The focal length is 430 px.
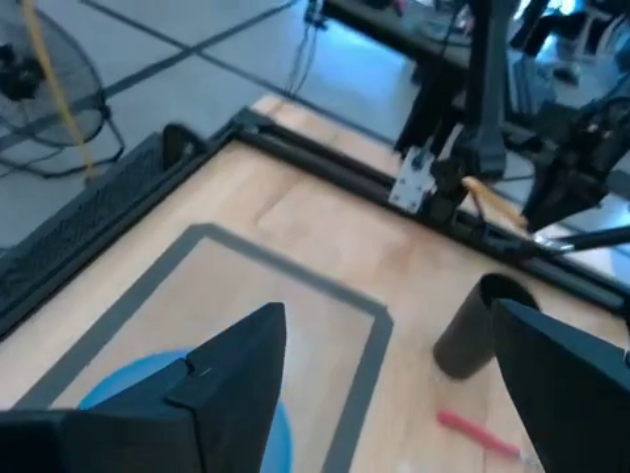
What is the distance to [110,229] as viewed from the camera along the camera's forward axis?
1.703 feet

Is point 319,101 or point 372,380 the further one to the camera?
point 319,101

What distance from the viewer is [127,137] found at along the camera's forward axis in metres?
1.99

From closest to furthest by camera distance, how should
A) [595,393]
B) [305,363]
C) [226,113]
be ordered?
[595,393], [305,363], [226,113]

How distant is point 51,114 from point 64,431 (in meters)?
1.91

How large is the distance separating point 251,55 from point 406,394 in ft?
9.16

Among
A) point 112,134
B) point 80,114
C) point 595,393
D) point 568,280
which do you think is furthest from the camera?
point 112,134

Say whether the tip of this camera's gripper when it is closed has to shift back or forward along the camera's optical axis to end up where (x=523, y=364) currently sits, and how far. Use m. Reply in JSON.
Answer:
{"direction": "back", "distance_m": 0.021}

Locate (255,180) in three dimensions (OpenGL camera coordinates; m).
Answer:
(-0.091, 0.086, -0.667)

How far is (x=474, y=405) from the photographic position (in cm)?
48.8

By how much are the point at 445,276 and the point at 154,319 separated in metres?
0.40

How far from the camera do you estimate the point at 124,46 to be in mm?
2537

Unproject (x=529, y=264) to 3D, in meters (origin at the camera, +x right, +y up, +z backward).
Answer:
(0.353, -0.046, -0.671)

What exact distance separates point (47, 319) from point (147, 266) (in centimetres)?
11.2

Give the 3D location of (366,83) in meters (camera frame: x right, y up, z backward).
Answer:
(0.373, 1.087, -3.012)

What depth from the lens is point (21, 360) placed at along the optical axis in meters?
0.41

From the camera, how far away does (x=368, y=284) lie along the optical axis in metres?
0.58

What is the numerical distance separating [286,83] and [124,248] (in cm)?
241.1

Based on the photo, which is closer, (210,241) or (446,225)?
(210,241)

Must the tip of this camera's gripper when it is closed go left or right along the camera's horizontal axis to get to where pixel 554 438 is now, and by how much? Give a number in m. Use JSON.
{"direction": "right", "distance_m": 0.027}

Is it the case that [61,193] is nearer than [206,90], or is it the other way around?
[61,193]

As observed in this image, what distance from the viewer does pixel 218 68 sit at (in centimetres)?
263.5

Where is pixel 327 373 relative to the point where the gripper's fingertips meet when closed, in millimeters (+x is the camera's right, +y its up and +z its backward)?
(-4, -133, -365)

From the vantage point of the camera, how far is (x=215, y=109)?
232.6cm

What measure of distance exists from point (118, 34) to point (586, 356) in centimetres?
306.9

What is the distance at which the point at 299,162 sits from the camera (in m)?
0.71

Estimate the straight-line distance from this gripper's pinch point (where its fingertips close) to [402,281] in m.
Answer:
0.50
